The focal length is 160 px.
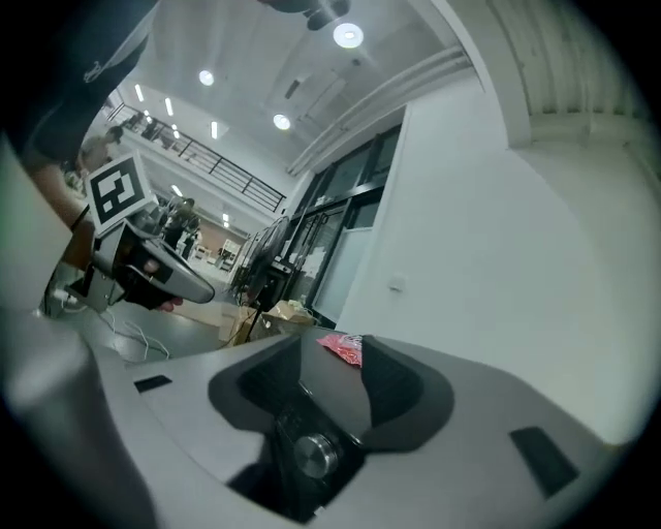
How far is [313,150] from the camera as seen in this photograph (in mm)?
4221

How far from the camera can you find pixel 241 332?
118.1 centimetres

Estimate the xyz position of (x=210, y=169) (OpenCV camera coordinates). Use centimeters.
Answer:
(-383.1, -286.9, 374.9)

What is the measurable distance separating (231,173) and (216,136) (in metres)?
1.615

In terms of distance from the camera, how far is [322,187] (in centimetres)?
391.9

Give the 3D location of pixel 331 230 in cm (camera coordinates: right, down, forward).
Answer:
(-0.9, -50.3, 258.4)

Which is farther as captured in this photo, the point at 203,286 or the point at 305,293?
the point at 305,293

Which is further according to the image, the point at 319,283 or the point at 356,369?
the point at 319,283

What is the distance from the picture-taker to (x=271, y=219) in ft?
17.144

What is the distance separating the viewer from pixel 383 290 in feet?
3.403

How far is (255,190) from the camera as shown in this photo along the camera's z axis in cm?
482.4

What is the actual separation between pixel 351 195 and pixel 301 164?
3.776 meters

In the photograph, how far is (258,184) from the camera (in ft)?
15.981

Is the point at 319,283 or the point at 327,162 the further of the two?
the point at 327,162

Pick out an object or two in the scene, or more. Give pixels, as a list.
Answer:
- dial (316, 453)

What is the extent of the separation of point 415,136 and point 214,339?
324.6cm

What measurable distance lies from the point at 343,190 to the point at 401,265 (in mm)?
2522

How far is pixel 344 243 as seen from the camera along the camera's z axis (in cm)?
218.7
